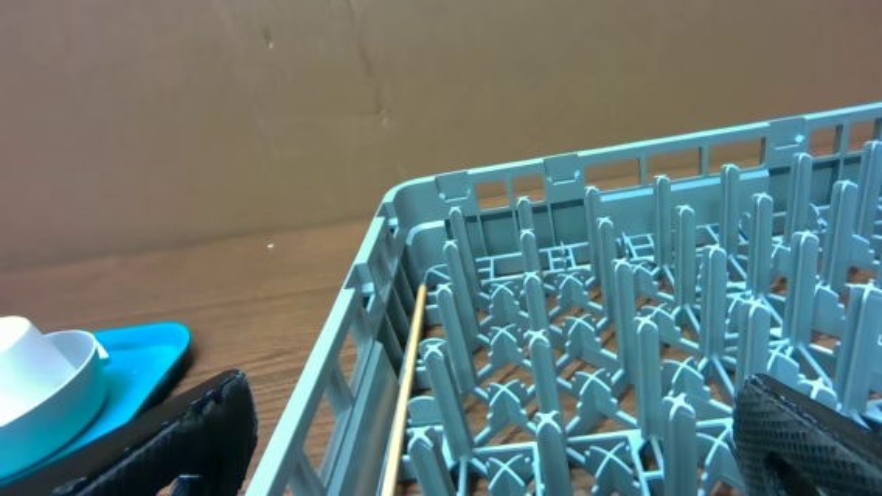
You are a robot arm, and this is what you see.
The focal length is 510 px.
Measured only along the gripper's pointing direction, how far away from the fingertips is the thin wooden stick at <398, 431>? Roughly 143 mm.
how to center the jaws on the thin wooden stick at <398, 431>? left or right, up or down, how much 56 mm left / 167 mm down.
